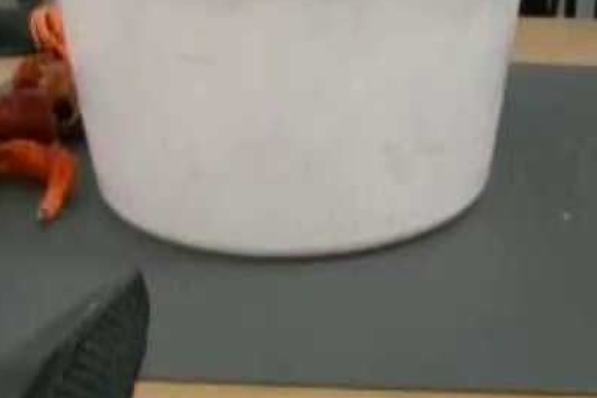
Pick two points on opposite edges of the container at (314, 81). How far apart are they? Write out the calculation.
Actual size ≈ 17.1 cm
Edge pixels: (76, 81), (505, 81)
Size in pixels = 505 - 76 = 429 px
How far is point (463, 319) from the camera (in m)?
0.245
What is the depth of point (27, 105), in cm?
35.7
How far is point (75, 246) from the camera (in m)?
0.285
